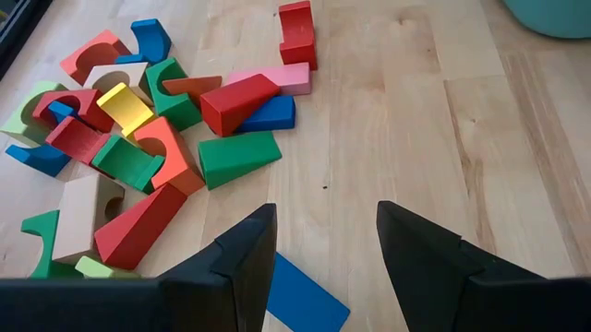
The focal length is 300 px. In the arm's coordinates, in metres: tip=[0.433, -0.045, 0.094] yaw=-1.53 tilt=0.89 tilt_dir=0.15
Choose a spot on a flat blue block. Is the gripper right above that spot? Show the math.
Flat blue block: at (303, 297)
Spot straight below the gripper: (336, 274)
Error right in the image ≈ -0.021 m
Error up in the image ≈ -0.014 m
Image right, in the arm's axes = (cos(yaw), sin(yaw)) = (cos(-1.53), sin(-1.53)) = (0.041, -0.999)
Image up, in the arm's axes = (-sin(yaw), cos(yaw)) = (0.999, 0.041)
Move = error right * image right + error up * image up = -0.021 * (0.041, -0.999) + (-0.014) * (0.999, 0.041) = (-0.015, 0.020) m
Target = tip + move = (0.433, -0.045) + (-0.015, 0.020) = (0.418, -0.025) m
Length of the move = sqrt((-0.015)^2 + 0.020^2) = 0.025 m
Lined up (within 0.02 m)? 0.025 >= 0.02, so no
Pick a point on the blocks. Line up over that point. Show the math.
Blocks: at (158, 123)
Spot straight below the gripper: (336, 274)
Error right in the image ≈ -0.132 m
Error up in the image ≈ 0.114 m
Image right, in the arm's axes = (cos(yaw), sin(yaw)) = (cos(-1.53), sin(-1.53)) = (0.041, -0.999)
Image up, in the arm's axes = (-sin(yaw), cos(yaw)) = (0.999, 0.041)
Move = error right * image right + error up * image up = -0.132 * (0.041, -0.999) + 0.114 * (0.999, 0.041) = (0.108, 0.137) m
Target = tip + move = (0.433, -0.045) + (0.108, 0.137) = (0.541, 0.092) m
Length of the move = sqrt(0.108^2 + 0.137^2) = 0.174 m
Lined up before moving (within 0.02 m)? 0.174 >= 0.02, so no
